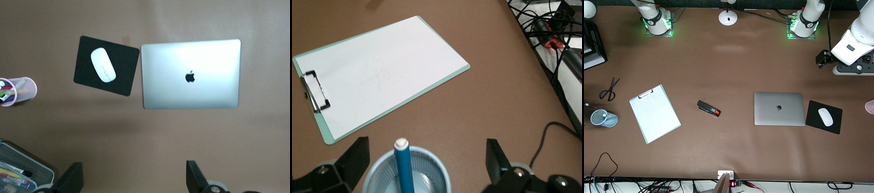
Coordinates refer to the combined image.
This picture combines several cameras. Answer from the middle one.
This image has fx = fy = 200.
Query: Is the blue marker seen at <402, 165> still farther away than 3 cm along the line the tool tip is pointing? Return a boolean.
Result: True
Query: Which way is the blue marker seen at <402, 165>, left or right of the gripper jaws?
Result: Left.
